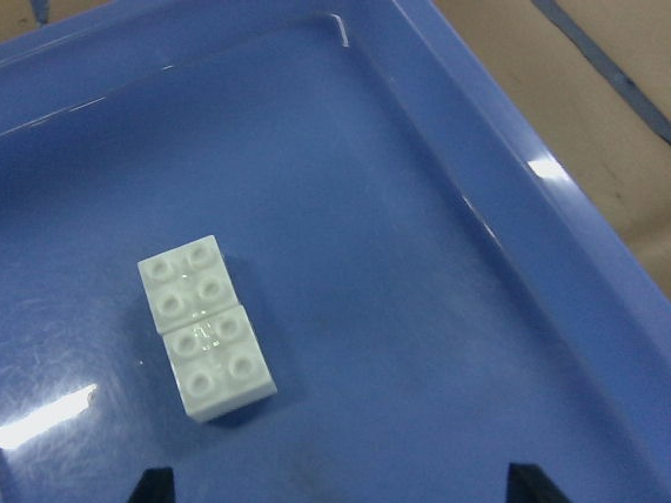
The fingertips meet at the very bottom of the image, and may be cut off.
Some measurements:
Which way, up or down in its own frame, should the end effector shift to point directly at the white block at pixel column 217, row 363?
up

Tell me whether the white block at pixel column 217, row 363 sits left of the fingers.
yep

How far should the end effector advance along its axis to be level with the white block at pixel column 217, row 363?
about 3.9 centimetres

